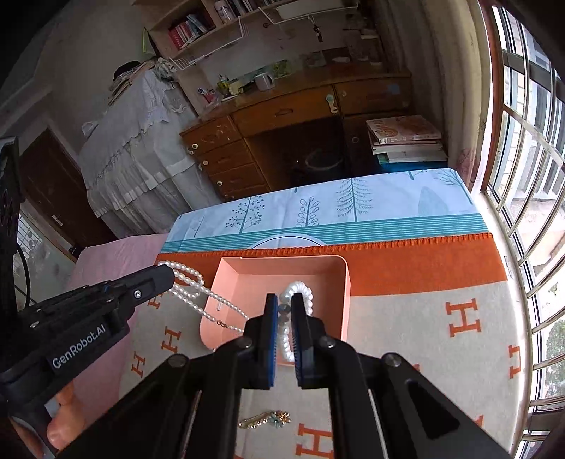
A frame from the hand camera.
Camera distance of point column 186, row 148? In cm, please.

Approximately 115.4 cm.

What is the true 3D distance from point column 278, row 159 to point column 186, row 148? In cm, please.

Just about 59.1 cm.

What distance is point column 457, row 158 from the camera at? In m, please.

Approximately 0.433 m.

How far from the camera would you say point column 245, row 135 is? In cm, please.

That's 97.5 cm.

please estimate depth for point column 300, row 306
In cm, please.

It's roughly 10.5 cm from the lens.

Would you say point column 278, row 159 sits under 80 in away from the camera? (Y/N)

Y

